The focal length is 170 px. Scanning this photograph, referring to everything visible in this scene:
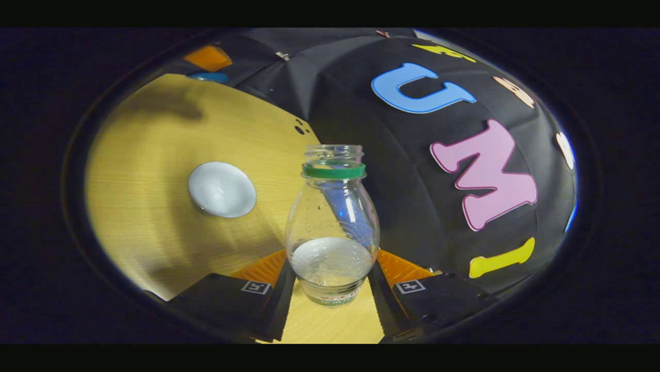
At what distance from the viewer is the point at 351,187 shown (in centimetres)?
9.1

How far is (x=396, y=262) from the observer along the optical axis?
108 mm

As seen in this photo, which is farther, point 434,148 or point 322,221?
point 434,148

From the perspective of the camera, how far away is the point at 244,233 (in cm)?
20.1

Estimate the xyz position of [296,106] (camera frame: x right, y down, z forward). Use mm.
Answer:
(-153, -416, 626)

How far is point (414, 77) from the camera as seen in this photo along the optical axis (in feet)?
1.174

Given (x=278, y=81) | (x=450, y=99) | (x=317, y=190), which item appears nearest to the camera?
(x=317, y=190)

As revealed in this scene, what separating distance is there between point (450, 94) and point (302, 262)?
0.599 m

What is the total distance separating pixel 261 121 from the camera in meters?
0.369

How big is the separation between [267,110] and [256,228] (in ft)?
1.316

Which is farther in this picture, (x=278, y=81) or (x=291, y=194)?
(x=278, y=81)

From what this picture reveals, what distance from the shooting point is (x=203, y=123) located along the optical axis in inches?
8.66

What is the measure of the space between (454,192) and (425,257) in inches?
10.27

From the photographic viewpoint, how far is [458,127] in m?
0.342

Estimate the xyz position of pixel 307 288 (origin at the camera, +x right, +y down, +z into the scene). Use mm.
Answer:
(-19, 88, 107)

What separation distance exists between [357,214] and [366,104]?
0.547 metres

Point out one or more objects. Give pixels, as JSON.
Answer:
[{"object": "table", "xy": [154, 233]}]

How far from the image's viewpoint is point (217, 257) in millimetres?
147
